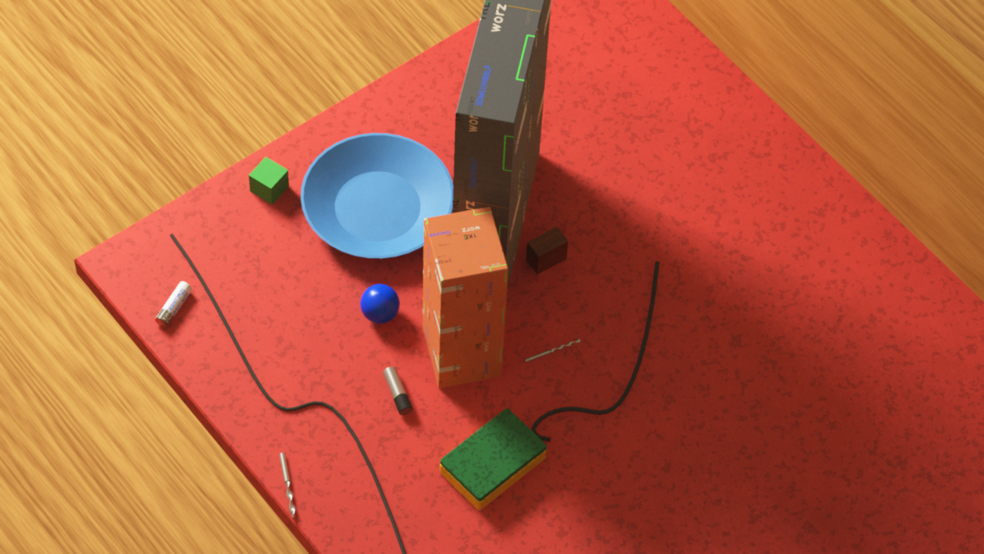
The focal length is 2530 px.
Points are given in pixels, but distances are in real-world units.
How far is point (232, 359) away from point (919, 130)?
2.369 feet

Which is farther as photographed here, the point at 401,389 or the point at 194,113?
the point at 194,113

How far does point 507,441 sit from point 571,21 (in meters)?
0.551

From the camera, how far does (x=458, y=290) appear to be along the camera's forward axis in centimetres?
237.5

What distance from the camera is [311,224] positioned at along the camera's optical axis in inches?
102.01

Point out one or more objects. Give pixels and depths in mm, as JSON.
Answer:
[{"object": "block", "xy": [268, 180], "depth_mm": 2615}]

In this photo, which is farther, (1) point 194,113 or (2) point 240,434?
(1) point 194,113

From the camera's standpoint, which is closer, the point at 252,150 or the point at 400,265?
the point at 400,265

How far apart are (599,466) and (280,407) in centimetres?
32.0

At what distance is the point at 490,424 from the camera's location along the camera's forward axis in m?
2.467

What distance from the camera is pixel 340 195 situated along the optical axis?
2.638 m

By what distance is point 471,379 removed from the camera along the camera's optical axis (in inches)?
99.12

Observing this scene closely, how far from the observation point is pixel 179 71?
3588 mm

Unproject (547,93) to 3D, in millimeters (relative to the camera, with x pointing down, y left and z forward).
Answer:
(-197, -59, 2724)

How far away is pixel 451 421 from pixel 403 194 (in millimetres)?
275

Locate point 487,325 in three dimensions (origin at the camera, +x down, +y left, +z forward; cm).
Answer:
(4.6, 0.4, 243.8)

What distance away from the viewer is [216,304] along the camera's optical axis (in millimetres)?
2560

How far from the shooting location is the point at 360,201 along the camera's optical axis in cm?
263.4
